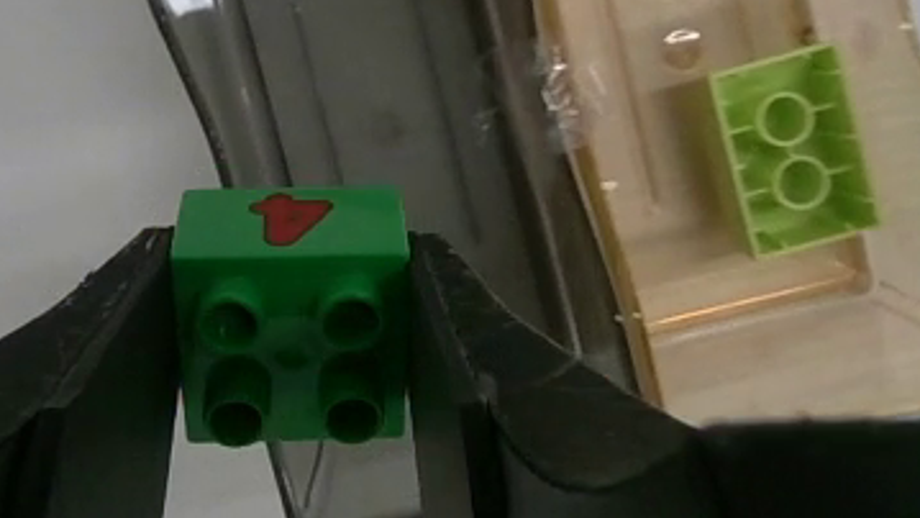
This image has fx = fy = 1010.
Starting your eye at the tiny dark green lego at (x=290, y=275) in the image and moving it to the small green brick at (x=788, y=134), does your gaze move left or right?
A. right B. left
A

Lowering the maximum range of a depth filter until one of the small green brick at (x=788, y=134) or the tiny dark green lego at (x=290, y=275) is dropped, which goes first?
A. the tiny dark green lego B. the small green brick
B

Which edge of the image, left or right, should be trimmed inward to remove the tiny dark green lego at (x=290, y=275) while keeping the small green brick at (x=788, y=134)?
A. right B. left
B

A caption banner slides in from one edge of the photo. From which edge, bottom or top, must it come to cover the small green brick at (x=788, y=134) before the tiny dark green lego at (x=290, y=275)?
A. top B. bottom
A

Suppose a cable pulls the tiny dark green lego at (x=290, y=275) and the small green brick at (x=788, y=134) toward the lens at the same speed. Does the small green brick at (x=788, y=134) arrive first?
A. yes B. no
B

